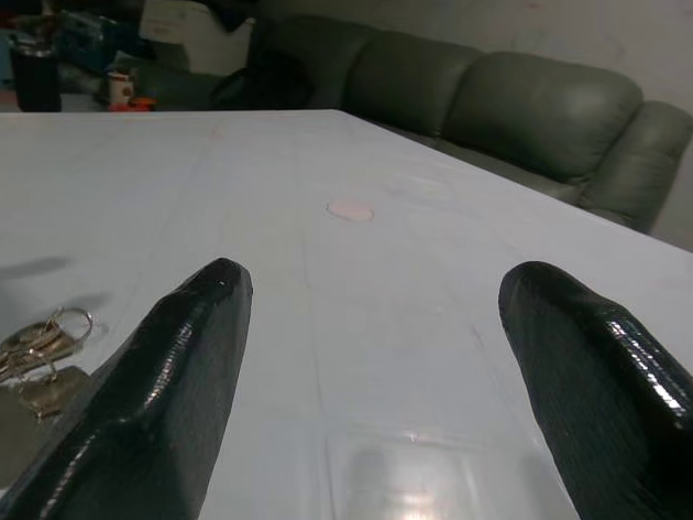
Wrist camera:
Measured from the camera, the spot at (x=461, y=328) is 12.2 inches away.
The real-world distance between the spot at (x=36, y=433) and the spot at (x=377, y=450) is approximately 5.5 inches.
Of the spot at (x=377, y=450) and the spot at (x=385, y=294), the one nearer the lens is the spot at (x=377, y=450).
